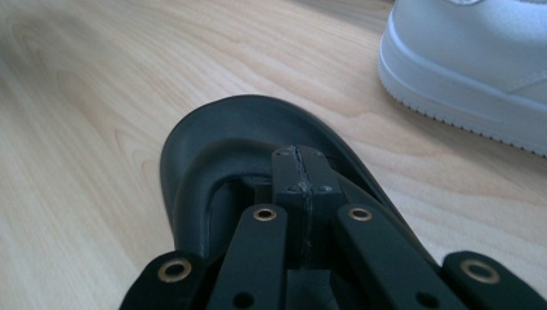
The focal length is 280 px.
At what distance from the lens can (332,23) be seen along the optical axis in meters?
0.239

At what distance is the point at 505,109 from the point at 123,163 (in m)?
0.245

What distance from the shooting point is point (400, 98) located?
17.9 centimetres

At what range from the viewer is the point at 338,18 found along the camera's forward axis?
24.0 cm

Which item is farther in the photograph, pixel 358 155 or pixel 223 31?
pixel 223 31

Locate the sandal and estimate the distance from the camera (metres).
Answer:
[213,136], 0.181 metres

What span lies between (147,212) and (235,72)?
0.421 feet

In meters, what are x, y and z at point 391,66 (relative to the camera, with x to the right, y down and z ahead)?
(0.073, -0.054, 0.171)

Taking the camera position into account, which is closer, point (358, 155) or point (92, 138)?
point (358, 155)

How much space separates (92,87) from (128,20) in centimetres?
9.5

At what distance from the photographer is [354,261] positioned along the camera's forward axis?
0.060 m

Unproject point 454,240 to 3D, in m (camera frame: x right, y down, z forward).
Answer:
(0.095, 0.045, 0.145)

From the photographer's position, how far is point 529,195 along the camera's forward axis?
0.148 m

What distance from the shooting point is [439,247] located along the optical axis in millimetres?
145

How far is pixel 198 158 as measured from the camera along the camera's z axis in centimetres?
17.0

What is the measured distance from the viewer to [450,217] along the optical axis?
15.1 centimetres

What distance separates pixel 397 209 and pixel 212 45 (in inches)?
8.18

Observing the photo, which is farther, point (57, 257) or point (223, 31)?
point (223, 31)
